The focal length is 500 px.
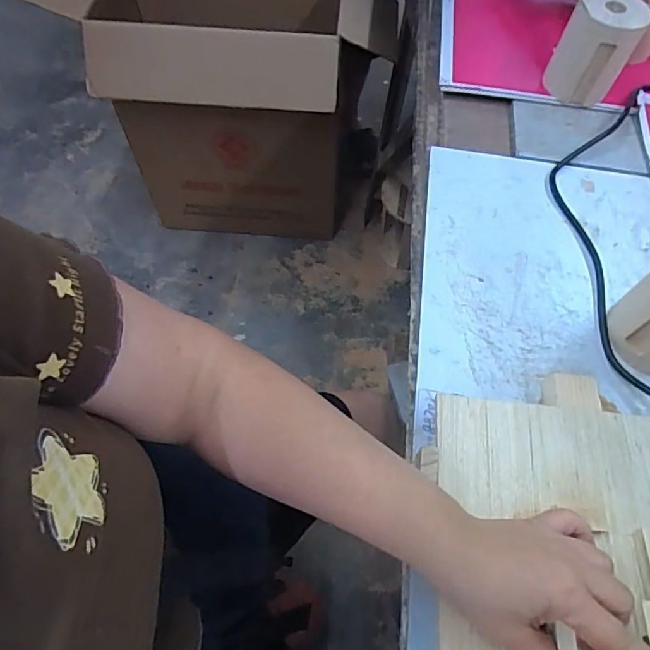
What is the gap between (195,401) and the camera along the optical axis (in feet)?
0.978

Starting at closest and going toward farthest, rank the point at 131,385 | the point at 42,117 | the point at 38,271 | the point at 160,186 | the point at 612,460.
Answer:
the point at 38,271 < the point at 131,385 < the point at 612,460 < the point at 160,186 < the point at 42,117

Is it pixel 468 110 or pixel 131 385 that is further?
pixel 468 110

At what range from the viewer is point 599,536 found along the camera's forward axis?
34.8 centimetres

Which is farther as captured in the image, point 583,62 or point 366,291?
point 366,291

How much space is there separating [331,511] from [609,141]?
0.538m

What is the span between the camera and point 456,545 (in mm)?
305

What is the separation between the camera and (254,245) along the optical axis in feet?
4.398

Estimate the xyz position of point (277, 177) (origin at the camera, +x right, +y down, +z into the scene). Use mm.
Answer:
(-111, -347, 1159)

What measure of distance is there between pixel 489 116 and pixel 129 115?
78.4 centimetres

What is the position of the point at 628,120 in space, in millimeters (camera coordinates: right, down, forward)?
(373, -251, 594)

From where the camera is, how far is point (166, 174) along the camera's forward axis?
1191 millimetres

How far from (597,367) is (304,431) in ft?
0.952

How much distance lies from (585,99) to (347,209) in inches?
32.49

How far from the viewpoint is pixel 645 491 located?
14.46 inches

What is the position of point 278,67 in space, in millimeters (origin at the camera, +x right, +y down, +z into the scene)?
(-82, -453, 856)

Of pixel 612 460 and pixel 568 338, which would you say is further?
pixel 568 338

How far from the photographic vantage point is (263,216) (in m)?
1.286

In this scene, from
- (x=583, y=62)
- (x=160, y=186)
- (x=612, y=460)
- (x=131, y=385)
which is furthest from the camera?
(x=160, y=186)

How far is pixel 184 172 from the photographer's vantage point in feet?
3.855

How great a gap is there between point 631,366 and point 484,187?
0.749ft

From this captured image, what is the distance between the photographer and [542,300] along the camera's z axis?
1.559ft

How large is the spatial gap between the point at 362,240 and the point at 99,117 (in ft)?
3.070
